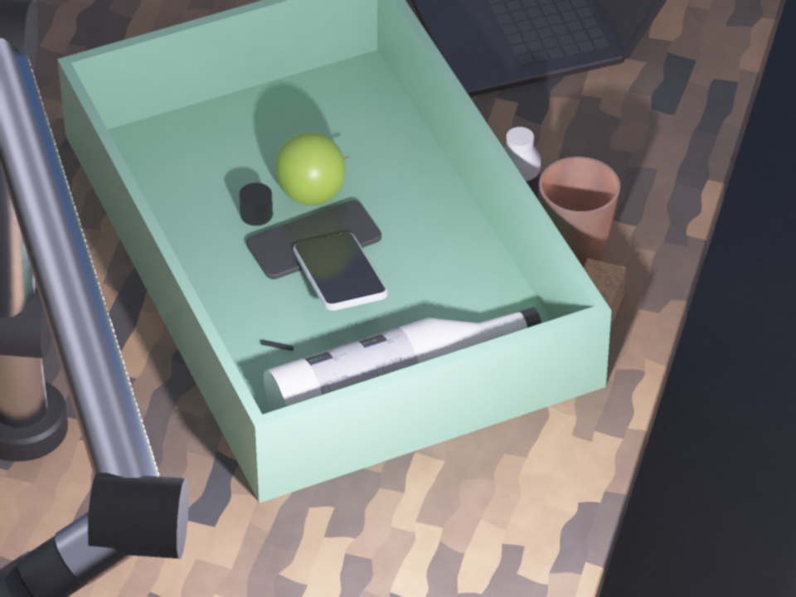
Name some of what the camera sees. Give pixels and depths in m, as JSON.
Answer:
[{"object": "cup", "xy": [580, 203], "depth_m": 3.467}]

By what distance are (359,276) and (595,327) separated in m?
0.28

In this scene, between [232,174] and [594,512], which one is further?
[232,174]

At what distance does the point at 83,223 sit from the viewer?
3.51m

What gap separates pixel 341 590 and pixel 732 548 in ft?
3.44

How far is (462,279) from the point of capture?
3449mm

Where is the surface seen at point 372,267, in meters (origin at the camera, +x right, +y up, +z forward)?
(-0.028, 0.034, 3.406)

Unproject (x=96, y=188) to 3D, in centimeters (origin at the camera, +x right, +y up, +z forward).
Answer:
(-34.2, 12.5, 353.6)

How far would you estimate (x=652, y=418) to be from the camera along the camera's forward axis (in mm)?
3333

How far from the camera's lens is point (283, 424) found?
3163 mm

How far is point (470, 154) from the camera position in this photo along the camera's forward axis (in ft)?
11.48

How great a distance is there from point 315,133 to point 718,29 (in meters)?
0.55

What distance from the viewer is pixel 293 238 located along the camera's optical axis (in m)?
3.48

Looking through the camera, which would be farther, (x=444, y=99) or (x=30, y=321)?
(x=444, y=99)

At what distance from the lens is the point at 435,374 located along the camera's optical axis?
320.9cm

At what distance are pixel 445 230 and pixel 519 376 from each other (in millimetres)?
291

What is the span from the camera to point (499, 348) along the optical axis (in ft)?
10.58
